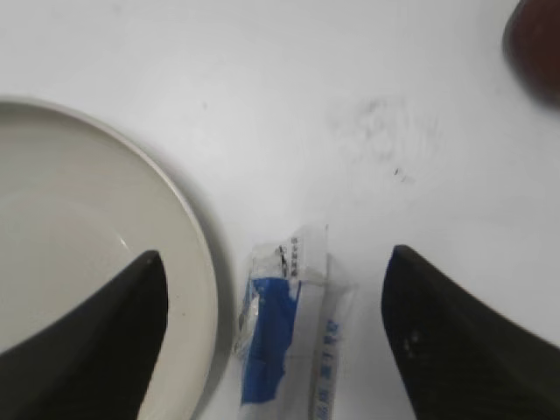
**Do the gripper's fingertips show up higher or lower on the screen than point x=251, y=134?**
lower

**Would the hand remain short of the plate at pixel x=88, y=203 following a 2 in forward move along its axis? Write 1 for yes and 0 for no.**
1

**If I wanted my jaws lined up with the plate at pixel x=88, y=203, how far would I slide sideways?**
left by 9.3 cm

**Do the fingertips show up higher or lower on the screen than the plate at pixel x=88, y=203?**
lower

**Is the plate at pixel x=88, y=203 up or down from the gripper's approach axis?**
down

